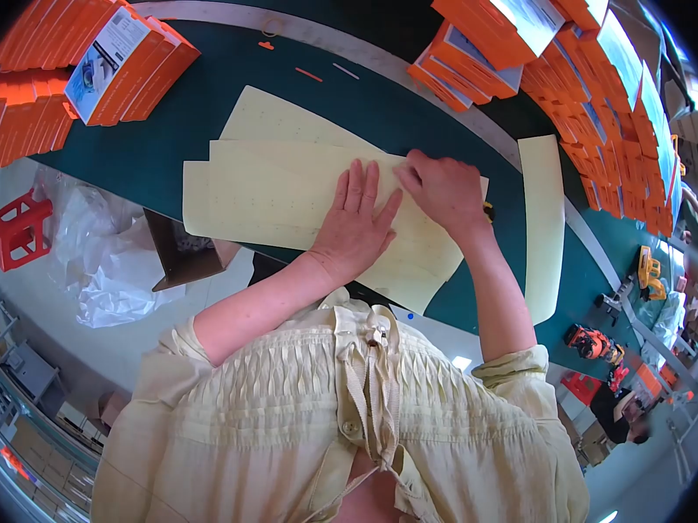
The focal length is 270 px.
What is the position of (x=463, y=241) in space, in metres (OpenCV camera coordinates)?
(0.129, -0.024, 0.283)

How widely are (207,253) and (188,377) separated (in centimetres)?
85.8

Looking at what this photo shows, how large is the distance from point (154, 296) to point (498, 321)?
1197 mm

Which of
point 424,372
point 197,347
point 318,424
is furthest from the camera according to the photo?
point 197,347

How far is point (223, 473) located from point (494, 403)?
19.0cm

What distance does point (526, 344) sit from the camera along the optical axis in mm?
258

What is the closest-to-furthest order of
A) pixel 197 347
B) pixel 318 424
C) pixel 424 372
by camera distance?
pixel 318 424
pixel 424 372
pixel 197 347

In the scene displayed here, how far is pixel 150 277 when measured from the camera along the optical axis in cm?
84.7

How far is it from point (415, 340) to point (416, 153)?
0.726 ft

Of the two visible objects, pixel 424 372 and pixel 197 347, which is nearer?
pixel 424 372

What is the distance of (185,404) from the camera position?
0.459 feet

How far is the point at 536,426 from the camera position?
0.130m

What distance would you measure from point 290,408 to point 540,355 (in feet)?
0.914

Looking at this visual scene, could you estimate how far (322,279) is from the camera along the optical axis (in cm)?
30.4

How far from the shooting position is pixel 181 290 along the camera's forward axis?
1.177m

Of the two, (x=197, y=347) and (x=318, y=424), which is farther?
(x=197, y=347)

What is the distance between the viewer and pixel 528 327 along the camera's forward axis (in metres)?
0.263

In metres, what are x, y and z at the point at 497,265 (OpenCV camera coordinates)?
(0.168, 0.003, 0.270)

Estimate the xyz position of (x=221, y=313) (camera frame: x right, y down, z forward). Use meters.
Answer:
(-0.140, 0.056, 0.267)

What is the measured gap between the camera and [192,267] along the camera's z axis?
0.867 meters

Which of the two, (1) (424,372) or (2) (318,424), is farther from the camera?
(1) (424,372)

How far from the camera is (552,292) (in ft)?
1.521

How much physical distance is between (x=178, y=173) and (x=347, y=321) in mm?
312
